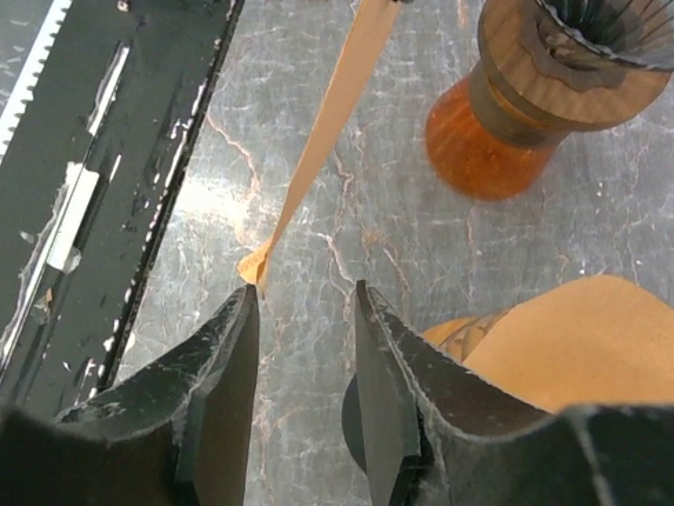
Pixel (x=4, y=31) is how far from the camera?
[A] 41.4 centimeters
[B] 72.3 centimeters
[A]
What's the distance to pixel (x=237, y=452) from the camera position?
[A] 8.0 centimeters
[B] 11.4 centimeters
[B]
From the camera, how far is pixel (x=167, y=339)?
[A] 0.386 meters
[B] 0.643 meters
[A]
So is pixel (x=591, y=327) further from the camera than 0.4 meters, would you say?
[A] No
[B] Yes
[A]
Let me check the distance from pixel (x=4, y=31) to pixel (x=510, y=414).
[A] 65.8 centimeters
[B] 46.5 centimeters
[B]
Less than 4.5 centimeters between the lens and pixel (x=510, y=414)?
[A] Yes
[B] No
[B]
